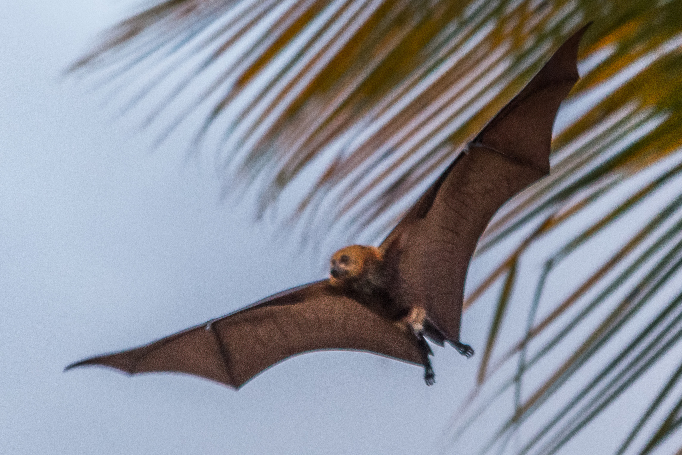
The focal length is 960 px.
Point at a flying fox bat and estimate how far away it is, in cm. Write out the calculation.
Pixel: (385, 271)
Endpoints: (70, 365), (577, 75)
Span in the image = sqrt((577 - 70)^2 + (365 - 75)^2) = 584 px
Physical span ≈ 85.0 cm
Depth = focal length * physical span / span in the image = 960 * 85.0 / 584 = 139.7 cm
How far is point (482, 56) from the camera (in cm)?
88.4
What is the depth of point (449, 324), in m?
1.42
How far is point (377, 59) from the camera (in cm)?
91.1
